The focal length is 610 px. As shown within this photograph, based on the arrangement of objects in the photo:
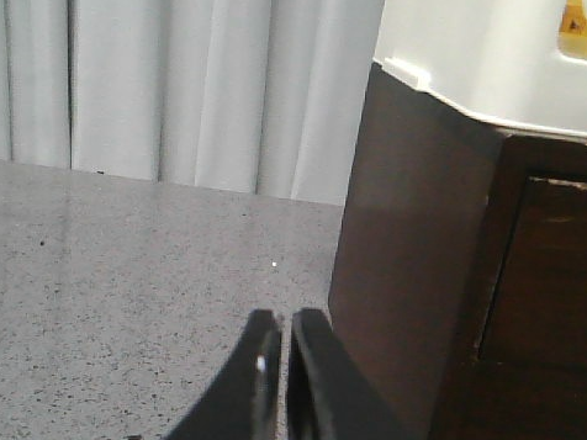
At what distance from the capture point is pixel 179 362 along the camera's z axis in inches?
16.53

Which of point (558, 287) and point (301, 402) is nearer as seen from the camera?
point (301, 402)

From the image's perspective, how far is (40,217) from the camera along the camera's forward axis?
0.61 metres

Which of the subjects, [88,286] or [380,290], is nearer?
[380,290]

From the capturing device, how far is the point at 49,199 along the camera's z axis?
655 millimetres

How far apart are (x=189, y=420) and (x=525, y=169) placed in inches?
7.03

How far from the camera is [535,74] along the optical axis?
21.9 centimetres

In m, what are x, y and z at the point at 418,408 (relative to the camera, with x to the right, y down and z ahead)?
(0.055, 0.083, 0.276)

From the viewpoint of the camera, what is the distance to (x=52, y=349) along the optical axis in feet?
1.36

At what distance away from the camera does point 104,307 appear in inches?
18.52

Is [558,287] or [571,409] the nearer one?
[558,287]

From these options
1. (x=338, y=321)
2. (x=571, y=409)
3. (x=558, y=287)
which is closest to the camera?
(x=558, y=287)

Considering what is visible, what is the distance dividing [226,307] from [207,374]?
9.0 cm

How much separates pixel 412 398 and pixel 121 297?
27.8 cm

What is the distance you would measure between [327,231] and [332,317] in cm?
19.7

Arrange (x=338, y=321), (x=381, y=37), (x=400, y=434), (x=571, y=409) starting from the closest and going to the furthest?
(x=400, y=434), (x=571, y=409), (x=381, y=37), (x=338, y=321)

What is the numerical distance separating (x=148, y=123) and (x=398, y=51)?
1.437ft

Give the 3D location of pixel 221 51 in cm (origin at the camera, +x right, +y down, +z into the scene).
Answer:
(-8.4, -19.7, 69.9)

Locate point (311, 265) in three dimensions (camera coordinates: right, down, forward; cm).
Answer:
(1.7, 4.4, 59.7)

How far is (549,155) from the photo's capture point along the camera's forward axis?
0.22m

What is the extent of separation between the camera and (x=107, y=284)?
0.51 meters

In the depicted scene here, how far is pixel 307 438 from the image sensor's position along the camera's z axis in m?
0.09

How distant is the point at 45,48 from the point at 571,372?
648 millimetres
